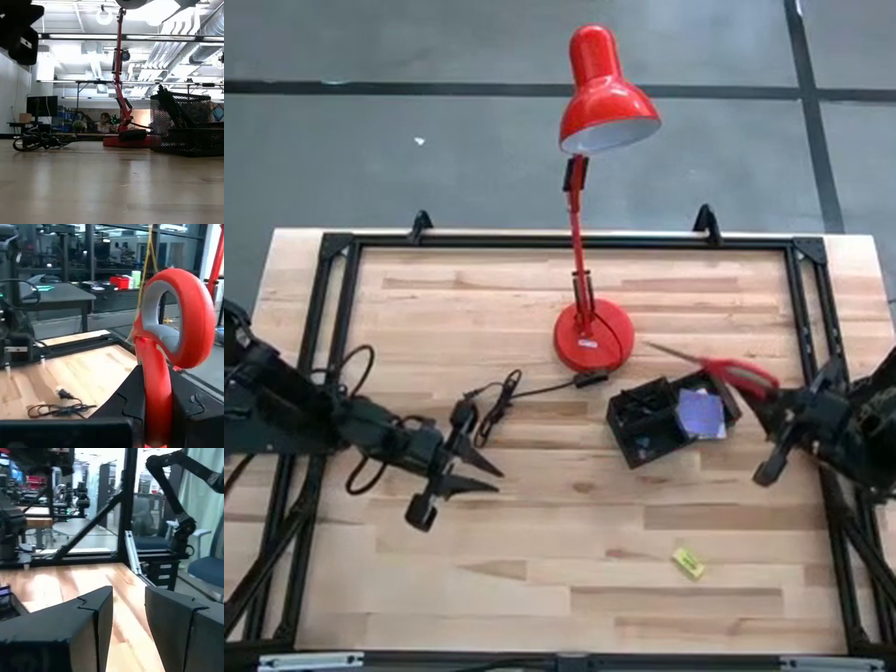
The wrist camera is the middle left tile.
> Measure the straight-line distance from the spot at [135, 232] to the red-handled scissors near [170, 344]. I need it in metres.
4.484 m
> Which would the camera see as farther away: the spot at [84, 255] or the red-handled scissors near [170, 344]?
the spot at [84, 255]
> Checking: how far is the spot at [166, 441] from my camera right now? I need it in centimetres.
7.5 cm
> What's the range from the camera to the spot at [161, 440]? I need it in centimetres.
7.5 cm
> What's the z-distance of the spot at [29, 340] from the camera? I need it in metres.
0.700 m
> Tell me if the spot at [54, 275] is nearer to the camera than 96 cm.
no
